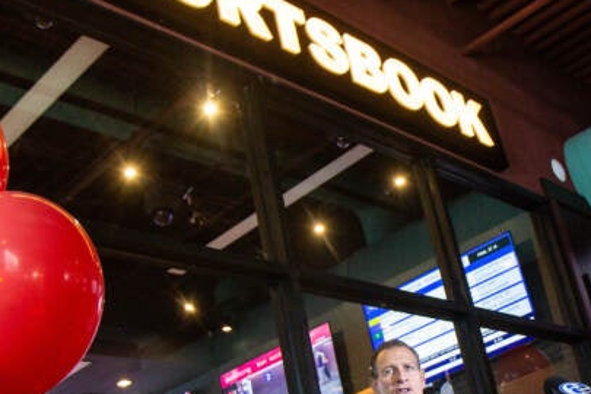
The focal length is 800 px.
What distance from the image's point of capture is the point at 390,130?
4228 mm

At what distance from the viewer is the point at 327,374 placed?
10.8 feet

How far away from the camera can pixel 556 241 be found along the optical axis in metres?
5.16

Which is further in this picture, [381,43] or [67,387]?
[381,43]

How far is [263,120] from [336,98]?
0.46 meters

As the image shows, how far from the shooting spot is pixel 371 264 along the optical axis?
401cm

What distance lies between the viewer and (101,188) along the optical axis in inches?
119

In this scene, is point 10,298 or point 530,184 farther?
point 530,184

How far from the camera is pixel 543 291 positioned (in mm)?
4950

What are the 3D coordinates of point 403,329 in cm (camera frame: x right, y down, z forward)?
(54, 66, 392)

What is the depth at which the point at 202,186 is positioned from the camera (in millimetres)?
3426

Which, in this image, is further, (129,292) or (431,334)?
(431,334)

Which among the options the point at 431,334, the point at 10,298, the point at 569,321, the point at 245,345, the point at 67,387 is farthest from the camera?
the point at 569,321

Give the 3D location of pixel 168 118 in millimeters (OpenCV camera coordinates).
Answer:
(-537, -328, 3513)

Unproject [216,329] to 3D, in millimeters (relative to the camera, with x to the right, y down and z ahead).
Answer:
(-315, 531, 3220)

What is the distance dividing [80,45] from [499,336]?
108 inches

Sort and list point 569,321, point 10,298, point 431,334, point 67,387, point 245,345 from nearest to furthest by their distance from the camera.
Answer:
1. point 10,298
2. point 67,387
3. point 245,345
4. point 431,334
5. point 569,321

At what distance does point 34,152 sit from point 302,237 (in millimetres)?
1228

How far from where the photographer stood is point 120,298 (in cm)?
286

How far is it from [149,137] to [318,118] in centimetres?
84

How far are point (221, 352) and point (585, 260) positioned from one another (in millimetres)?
3061

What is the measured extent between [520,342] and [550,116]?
7.11 ft

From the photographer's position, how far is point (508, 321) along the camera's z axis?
4234 millimetres
